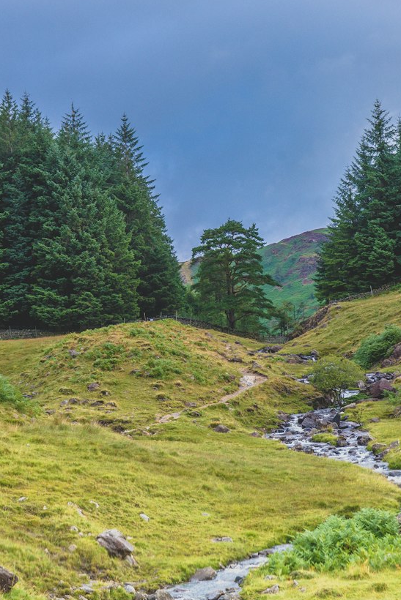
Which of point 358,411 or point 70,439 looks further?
point 358,411

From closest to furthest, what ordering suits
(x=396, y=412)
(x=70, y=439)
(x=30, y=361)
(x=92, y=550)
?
1. (x=92, y=550)
2. (x=70, y=439)
3. (x=396, y=412)
4. (x=30, y=361)

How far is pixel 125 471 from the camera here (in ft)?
101

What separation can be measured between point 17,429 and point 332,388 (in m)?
34.7

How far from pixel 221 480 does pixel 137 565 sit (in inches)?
489

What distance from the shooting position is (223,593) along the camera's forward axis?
20876 mm

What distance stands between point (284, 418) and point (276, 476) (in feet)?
62.3

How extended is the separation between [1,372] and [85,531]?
4346 cm

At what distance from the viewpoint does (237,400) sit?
55.6 metres

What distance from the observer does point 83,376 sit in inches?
2259

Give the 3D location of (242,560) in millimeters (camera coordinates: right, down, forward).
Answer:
(1555, 9646, 24959)

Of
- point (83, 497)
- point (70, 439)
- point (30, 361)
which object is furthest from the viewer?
point (30, 361)

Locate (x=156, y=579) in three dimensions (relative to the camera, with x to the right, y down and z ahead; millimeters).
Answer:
(-1389, 8939, 21726)

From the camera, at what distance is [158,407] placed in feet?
171

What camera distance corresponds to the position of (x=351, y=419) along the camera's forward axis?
53019 mm

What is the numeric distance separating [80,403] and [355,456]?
2113 cm

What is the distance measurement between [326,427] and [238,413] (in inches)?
276

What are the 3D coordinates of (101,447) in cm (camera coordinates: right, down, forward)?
(-478, 719, 3298)

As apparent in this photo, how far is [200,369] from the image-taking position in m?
61.3

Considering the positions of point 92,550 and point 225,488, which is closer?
point 92,550

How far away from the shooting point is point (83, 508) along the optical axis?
25.3 meters

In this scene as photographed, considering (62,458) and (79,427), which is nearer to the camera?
(62,458)

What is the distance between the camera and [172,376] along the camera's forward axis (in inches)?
2321
